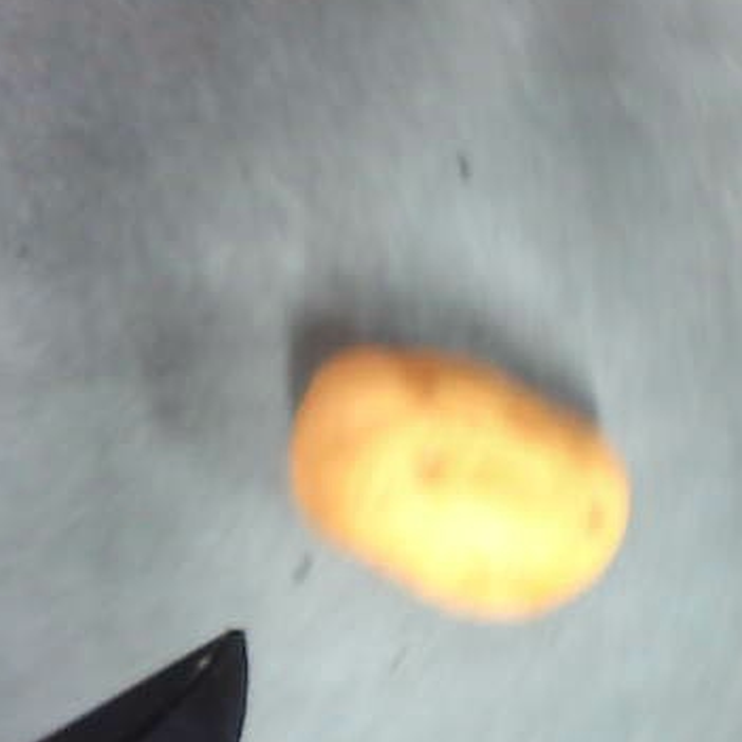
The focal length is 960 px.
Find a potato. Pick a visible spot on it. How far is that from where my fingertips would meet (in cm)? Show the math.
Where the fingertips would meet: pixel (505, 656), depth ≈ 13.3 cm
Potato: pixel (436, 470), depth ≈ 22.8 cm
Ahead = object depth − fingertip depth = 22.8 − 13.3 = 9.5 cm
Right of the fingertips ≈ -1.7 cm
Down from the fingertips ≈ -2.5 cm
Total distance = √(ahead² + right² + down²) = √(9.5² + (-1.7)² + (-2.5)²) = 10.0 cm
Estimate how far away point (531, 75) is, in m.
0.28
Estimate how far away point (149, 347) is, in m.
0.26
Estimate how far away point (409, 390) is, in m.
0.23
